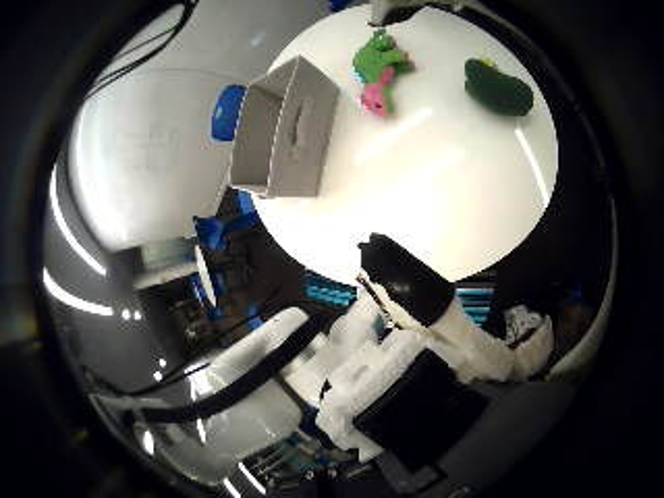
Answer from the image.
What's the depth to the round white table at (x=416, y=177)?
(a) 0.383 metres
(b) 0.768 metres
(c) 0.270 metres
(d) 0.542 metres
(c)
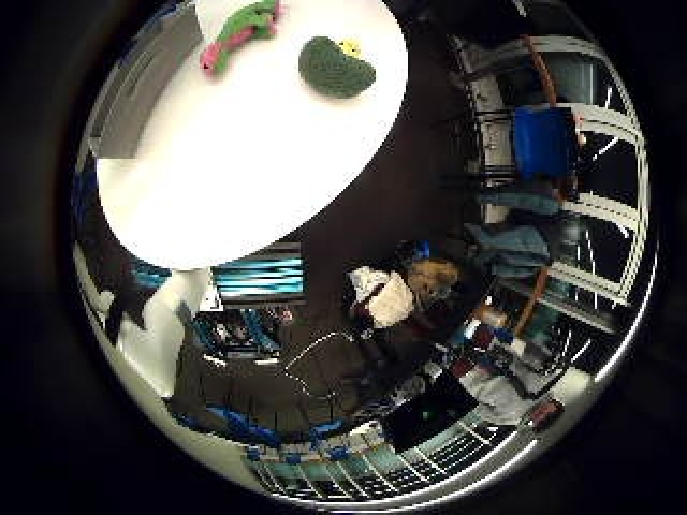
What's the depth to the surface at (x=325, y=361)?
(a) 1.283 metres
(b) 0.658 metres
(a)
